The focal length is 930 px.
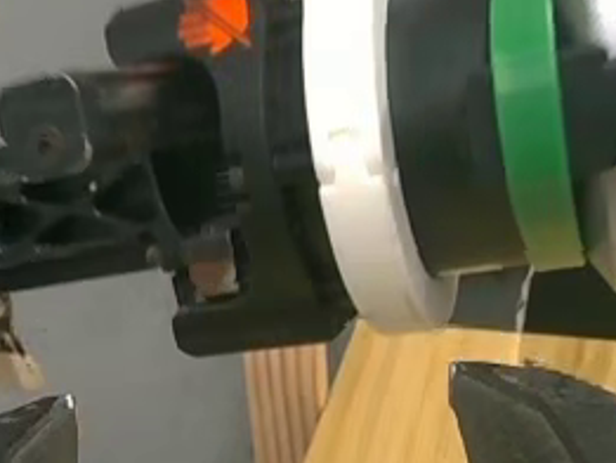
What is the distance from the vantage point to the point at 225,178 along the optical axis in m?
0.14

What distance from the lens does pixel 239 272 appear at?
0.483ft

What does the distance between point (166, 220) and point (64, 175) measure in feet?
0.05

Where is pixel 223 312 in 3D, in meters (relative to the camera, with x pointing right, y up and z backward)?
(-0.014, -0.013, -0.152)

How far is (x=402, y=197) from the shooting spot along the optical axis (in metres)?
0.14

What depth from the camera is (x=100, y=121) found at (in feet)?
0.43

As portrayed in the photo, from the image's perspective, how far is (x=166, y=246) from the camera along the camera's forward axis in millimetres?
142

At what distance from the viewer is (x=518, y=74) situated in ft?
0.42

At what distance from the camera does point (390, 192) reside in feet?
0.43

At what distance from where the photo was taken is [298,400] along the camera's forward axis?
55.2cm

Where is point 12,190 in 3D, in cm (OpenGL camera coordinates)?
(-4.7, 0.7, -14.7)

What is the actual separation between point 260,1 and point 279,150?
2.3cm

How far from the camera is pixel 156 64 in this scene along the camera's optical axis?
143 millimetres

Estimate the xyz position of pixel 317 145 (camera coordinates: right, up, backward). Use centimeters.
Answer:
(0.1, 1.2, -13.2)

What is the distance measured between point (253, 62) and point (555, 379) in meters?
0.07
